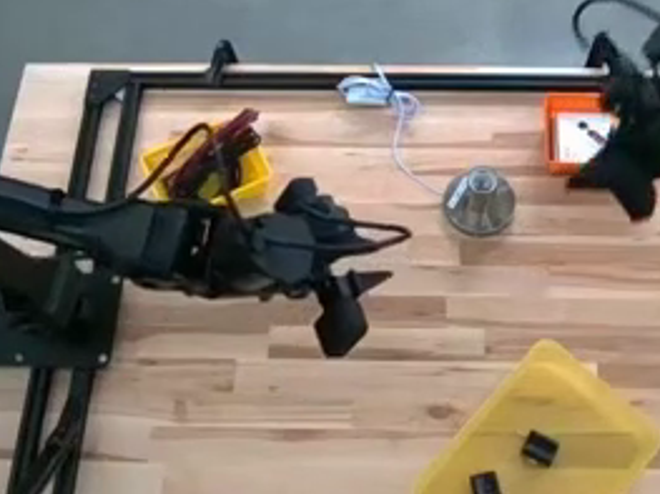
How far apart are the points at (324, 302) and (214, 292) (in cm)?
11.4
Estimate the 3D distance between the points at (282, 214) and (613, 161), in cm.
31.7
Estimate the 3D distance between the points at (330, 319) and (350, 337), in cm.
2.8
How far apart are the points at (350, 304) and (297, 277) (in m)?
0.058
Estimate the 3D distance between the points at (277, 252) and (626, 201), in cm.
33.7
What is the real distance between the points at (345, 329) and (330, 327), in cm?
2.4
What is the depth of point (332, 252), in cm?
75.9
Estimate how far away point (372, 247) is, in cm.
87.4
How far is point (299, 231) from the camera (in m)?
0.699
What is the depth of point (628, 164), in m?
0.758
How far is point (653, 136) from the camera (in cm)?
80.3
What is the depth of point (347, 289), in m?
0.797
